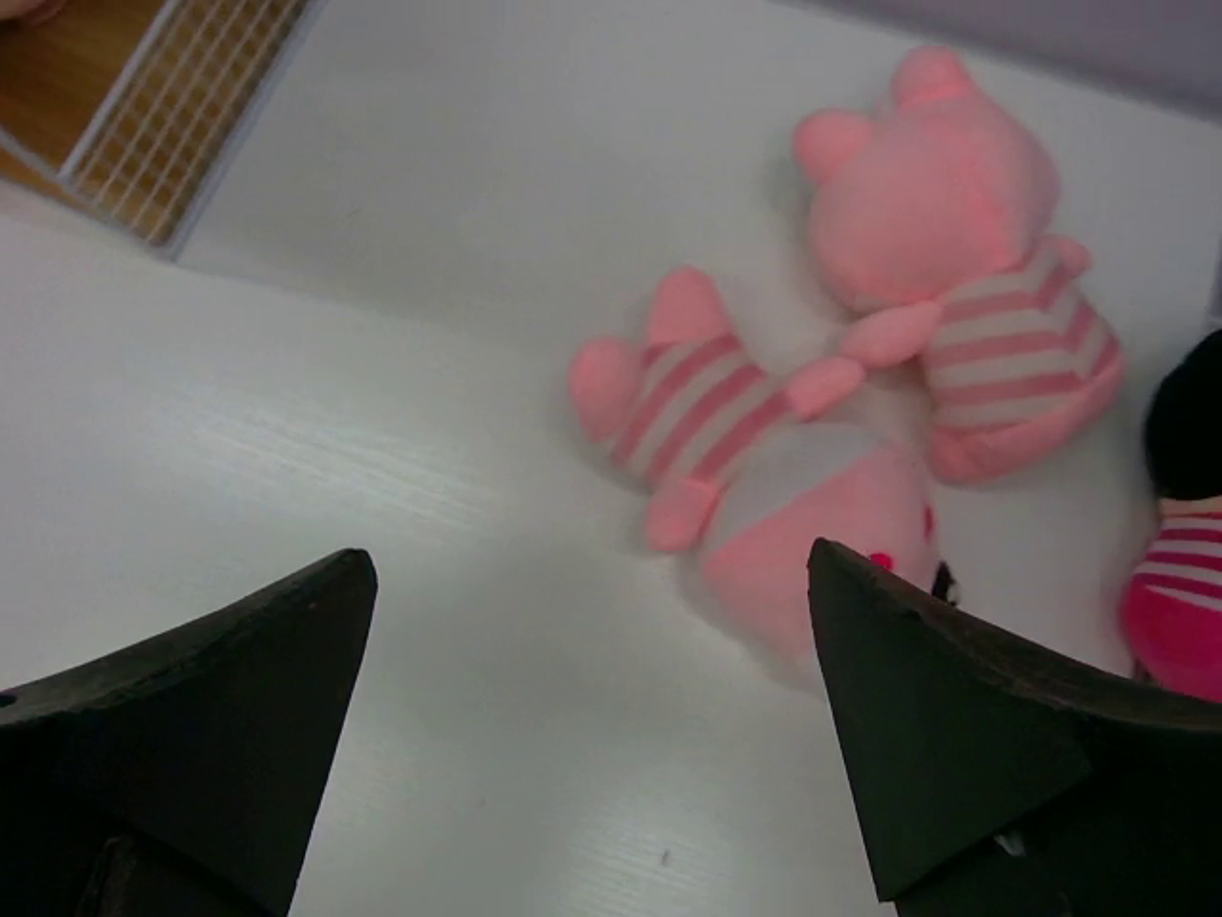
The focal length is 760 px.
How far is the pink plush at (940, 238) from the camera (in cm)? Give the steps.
Real size: about 17.4 cm
Endpoints: (889, 110), (1029, 462)
Size in the image = sqrt((1029 - 889)^2 + (462 - 110)^2) = 379 px
Distance from the camera = focal length * real size / size in the image = 760 * 17.4 / 379 = 34.9 cm
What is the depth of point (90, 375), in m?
0.390
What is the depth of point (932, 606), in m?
0.105
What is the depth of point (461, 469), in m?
0.384
